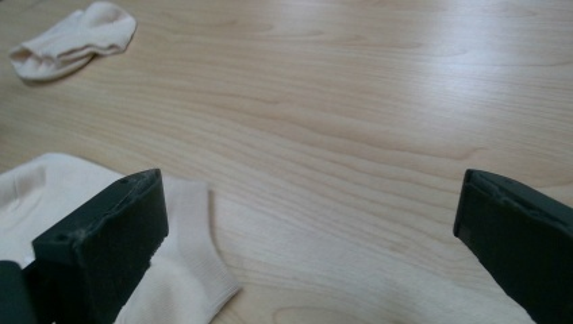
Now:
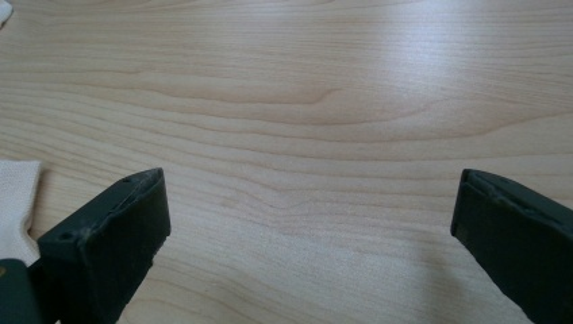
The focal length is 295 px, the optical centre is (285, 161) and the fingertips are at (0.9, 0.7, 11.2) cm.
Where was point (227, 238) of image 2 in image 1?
[403, 281]
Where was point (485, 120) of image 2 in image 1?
out of view
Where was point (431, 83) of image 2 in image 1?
out of view
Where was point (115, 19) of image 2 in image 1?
[240, 44]
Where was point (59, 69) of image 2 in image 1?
[196, 89]
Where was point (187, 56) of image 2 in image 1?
[323, 92]
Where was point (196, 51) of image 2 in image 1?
[331, 89]
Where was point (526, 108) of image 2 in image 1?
out of view
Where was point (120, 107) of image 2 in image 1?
[267, 136]
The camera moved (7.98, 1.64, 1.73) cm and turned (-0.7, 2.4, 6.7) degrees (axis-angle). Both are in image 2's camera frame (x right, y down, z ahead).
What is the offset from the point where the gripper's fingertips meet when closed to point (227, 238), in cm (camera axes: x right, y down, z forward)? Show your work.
Same point in image 1: (403, 281)
Lens distortion: small
With the camera's turn undone = (403, 281) rotated by (0.7, -2.4, -6.7) degrees = (401, 261)
Shift in x = 401 - 227 = 174 px
Pixels from centre = 401 - 285 = 116 px
Depth = (focal length × move right - pixels from centre × move ahead) / shift = (295 × 7.98 - 116 × 1.73) / 174 = (2354.1 - 200.68) / 174 = 2153.42 / 174 = 12.4 cm
Right of the camera = (x - centre x) × depth / focal length = (227 - 285) × 12.4 / 295 = -2.4 cm
Down from the camera = (y - centre y) × depth / focal length = (238 - 161) × 12.4 / 295 = 3.2 cm
Offset = (right, down, depth) - fingertips = (-2.4, 3.2, 12.4) - (0.9, 0.7, 11.2) = (-3.3, 2.5, 1.2) cm
If I closed now, would that point be between the fingertips? no
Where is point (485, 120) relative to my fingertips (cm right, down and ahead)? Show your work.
Same point in image 1: out of view, so can't triangulate
Depth ≈ 13.5 cm
Right of the camera = (x - centre x) × depth / focal length = (485 - 285) × 13.5 / 295 = 9.2 cm
Down from the camera = (y - centre y) × depth / focal length = (120 - 161) × 13.5 / 295 = -1.9 cm
Offset = (right, down, depth) - fingertips = (9.2, -1.9, 13.5) - (0.9, 0.7, 11.2) = (8.3, -2.6, 2.3) cm
If I closed now, would that point be between the fingertips? no
